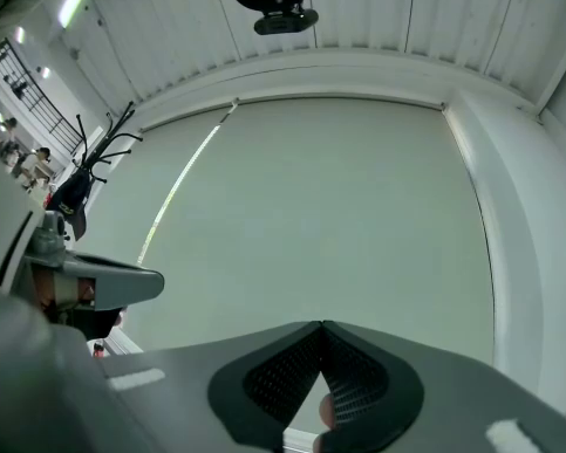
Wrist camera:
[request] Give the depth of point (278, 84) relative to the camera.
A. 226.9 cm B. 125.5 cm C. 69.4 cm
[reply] B
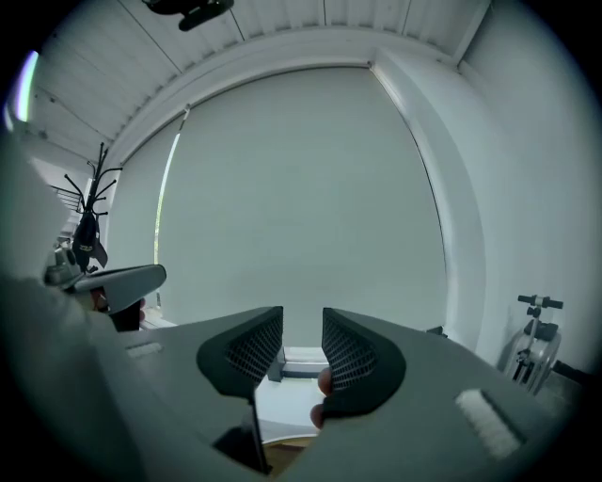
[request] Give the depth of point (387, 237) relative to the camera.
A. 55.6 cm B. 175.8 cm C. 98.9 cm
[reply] A
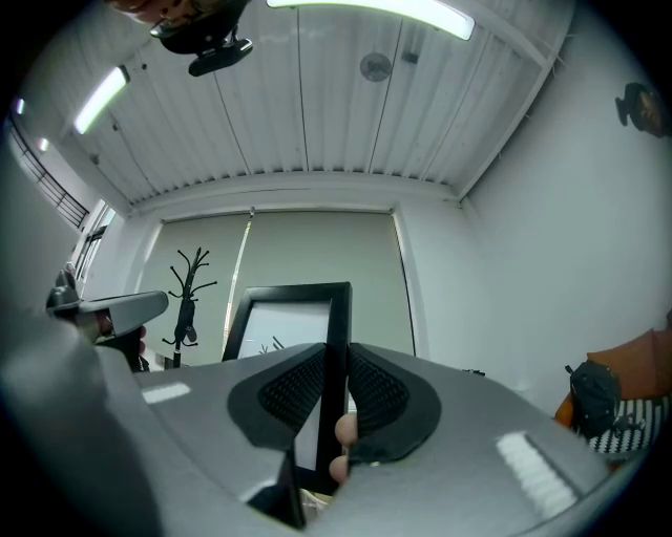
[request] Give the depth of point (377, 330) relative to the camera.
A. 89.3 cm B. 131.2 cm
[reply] B
